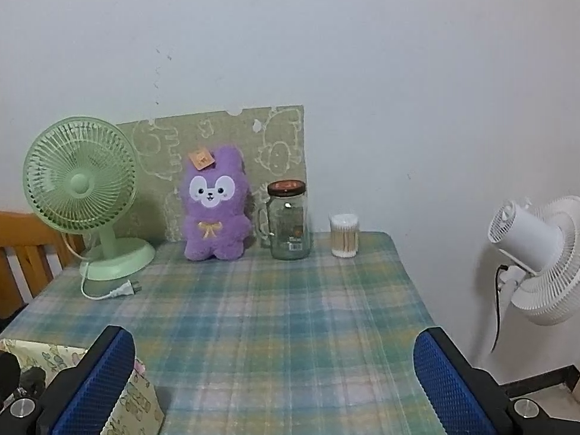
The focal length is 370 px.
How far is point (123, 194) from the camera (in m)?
0.628
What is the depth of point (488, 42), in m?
0.635
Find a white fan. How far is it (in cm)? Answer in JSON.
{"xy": [558, 245], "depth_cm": 58.4}
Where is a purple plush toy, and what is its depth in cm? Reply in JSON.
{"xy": [215, 192], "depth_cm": 70.6}
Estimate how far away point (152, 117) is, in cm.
73.2
